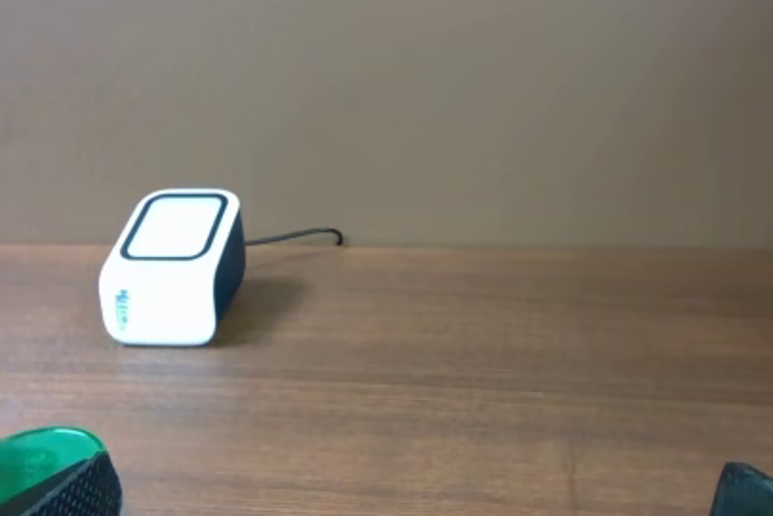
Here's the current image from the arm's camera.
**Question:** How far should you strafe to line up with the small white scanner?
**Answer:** Roughly 18.4 centimeters to the left for the small white scanner.

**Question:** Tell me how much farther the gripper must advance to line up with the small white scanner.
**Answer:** It's 34.9 centimeters.

